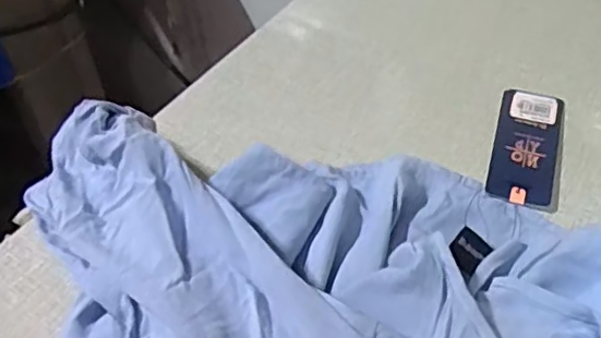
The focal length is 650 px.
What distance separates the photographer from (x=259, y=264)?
377 mm

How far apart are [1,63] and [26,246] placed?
0.424 metres

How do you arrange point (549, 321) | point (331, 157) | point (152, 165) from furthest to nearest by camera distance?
point (331, 157) → point (152, 165) → point (549, 321)

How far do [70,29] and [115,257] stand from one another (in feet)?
1.949

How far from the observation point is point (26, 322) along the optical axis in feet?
1.327

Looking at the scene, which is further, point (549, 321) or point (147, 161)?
point (147, 161)

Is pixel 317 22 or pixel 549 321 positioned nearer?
pixel 549 321

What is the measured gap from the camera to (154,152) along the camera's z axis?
17.08 inches

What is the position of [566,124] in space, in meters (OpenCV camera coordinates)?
(0.205, -0.033, 0.475)

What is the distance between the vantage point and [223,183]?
0.436 metres

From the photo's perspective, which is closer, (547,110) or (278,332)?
(278,332)

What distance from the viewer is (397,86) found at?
20.20 inches

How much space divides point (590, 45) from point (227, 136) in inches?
12.74

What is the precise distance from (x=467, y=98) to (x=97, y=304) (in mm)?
297

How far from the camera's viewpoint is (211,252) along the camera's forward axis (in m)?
0.395

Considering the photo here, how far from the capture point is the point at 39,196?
459mm

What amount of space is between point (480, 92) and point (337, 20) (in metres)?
0.154

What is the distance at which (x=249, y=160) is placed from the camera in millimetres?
433

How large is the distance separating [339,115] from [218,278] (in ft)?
0.569

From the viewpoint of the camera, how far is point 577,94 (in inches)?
19.50

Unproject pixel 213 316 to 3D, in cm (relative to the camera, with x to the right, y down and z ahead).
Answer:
(-4.4, 7.6, 35.4)

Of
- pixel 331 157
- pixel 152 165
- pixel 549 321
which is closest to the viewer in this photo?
pixel 549 321

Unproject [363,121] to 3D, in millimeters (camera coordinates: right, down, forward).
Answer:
(49, -37, 495)
